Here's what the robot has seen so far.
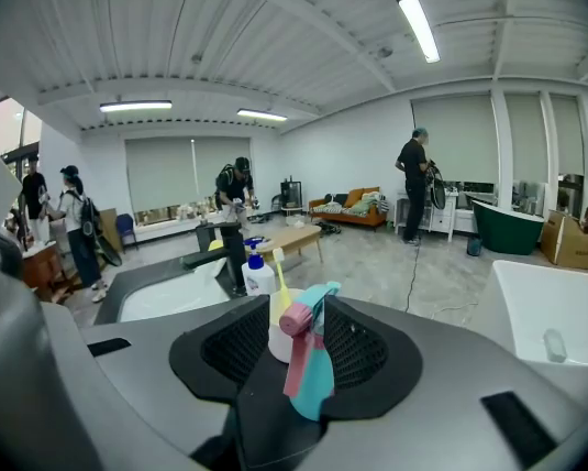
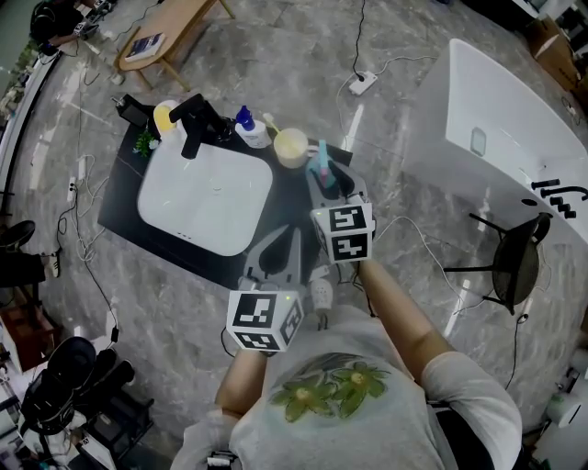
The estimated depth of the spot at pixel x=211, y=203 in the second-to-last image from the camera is 4.2m.
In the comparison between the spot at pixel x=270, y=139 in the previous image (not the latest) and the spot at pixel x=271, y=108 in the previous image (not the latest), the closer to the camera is the spot at pixel x=271, y=108 in the previous image (not the latest).
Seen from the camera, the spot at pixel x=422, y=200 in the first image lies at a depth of 1.9m.
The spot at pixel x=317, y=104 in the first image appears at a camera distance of 3.2m.
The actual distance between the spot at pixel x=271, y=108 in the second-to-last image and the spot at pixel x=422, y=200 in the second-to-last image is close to 3.7m.
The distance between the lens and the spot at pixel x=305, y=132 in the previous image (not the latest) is 4.2m.
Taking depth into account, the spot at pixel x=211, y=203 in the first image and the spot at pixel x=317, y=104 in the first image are 3.8m apart.
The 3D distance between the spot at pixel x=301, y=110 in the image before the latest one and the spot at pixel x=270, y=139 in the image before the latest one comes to 1.9m.
